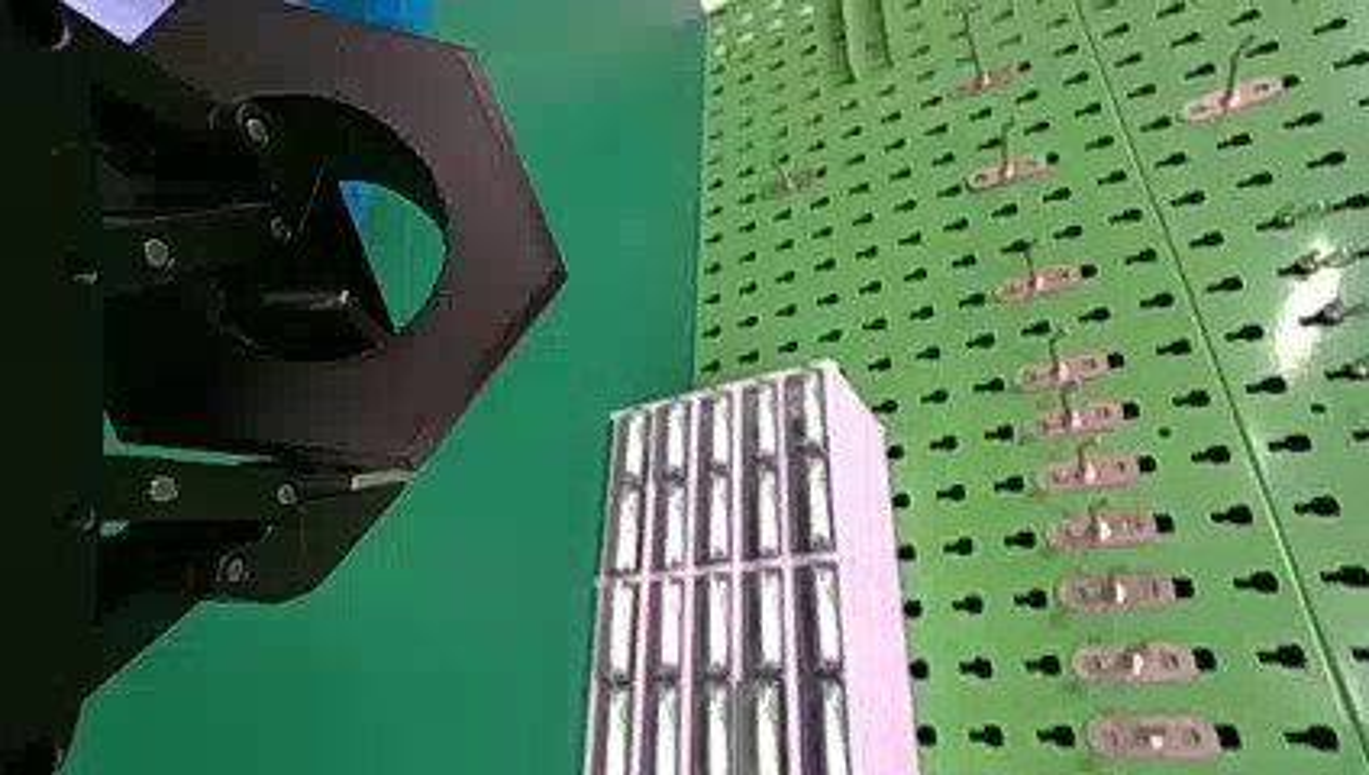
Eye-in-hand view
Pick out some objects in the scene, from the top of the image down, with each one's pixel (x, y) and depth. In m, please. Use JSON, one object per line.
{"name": "metal pegboard hook", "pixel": [983, 79], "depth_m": 0.815}
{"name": "metal pegboard hook", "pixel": [1238, 92], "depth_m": 0.654}
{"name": "metal pegboard hook", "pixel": [789, 182], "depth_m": 0.899}
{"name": "green pegboard", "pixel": [1260, 208], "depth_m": 0.598}
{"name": "green pegboard", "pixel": [870, 217], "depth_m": 0.830}
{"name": "metal pegboard hook", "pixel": [1315, 259], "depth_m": 0.560}
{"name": "metal pegboard hook", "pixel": [1099, 527], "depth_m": 0.554}

